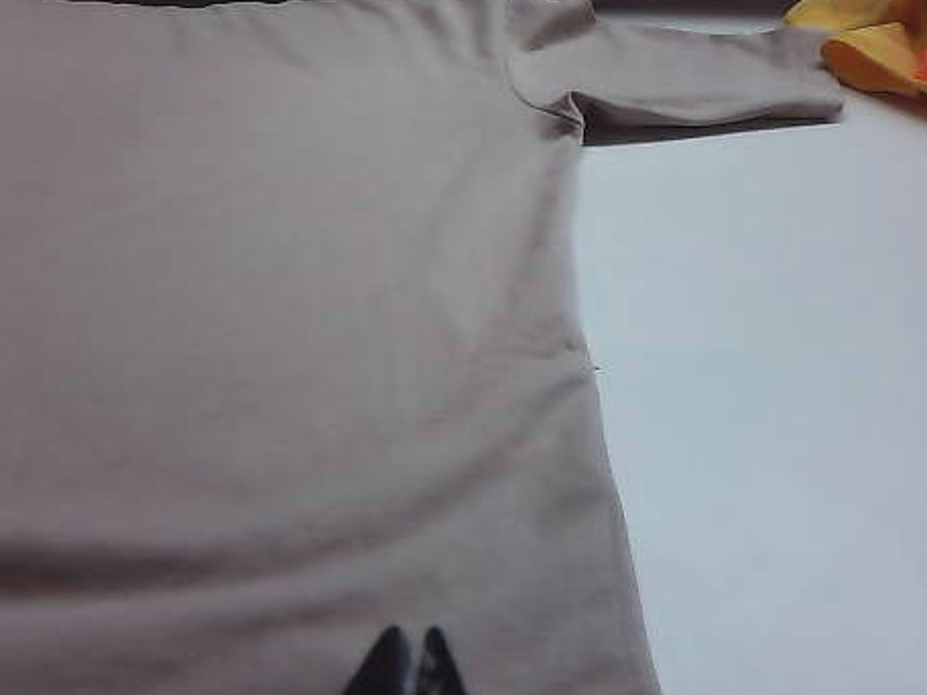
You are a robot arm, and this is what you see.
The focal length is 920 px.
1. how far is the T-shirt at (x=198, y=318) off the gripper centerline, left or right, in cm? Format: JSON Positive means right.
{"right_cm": -11.3}
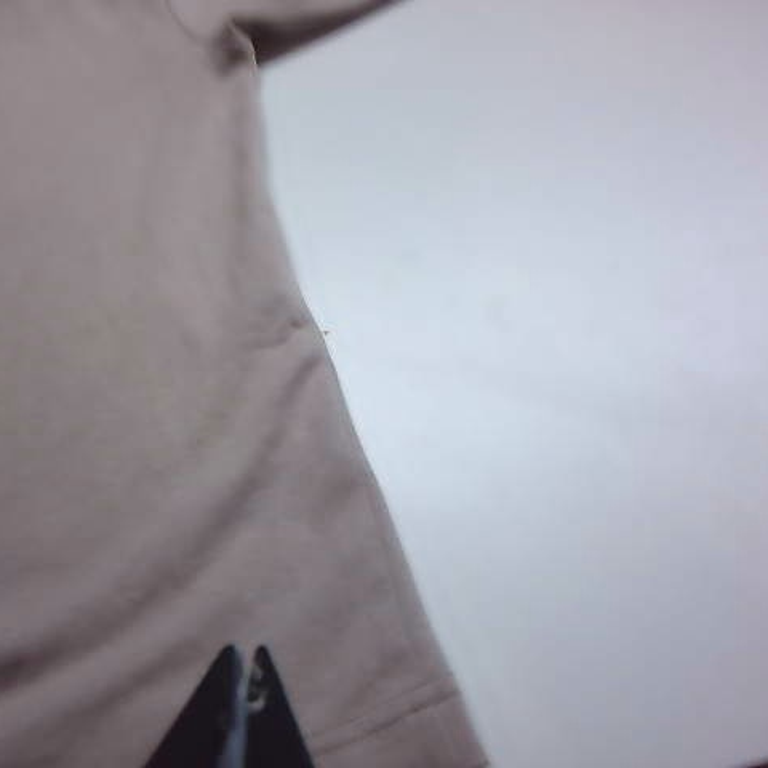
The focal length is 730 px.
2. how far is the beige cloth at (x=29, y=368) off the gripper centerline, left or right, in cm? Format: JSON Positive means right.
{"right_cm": -11.7}
